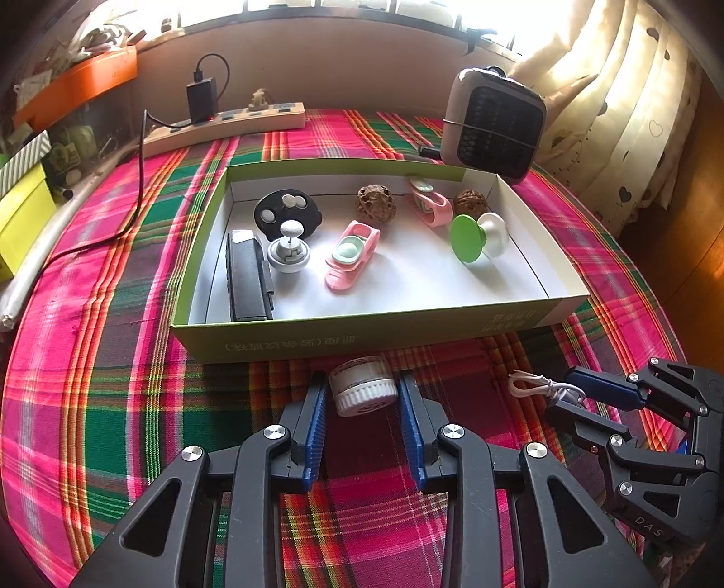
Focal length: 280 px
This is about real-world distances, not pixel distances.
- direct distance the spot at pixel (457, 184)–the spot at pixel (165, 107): 22.5 inches
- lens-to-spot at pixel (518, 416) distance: 5.0 inches
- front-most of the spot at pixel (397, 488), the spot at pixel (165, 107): the spot at pixel (397, 488)
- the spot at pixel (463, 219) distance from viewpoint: 6.8 inches
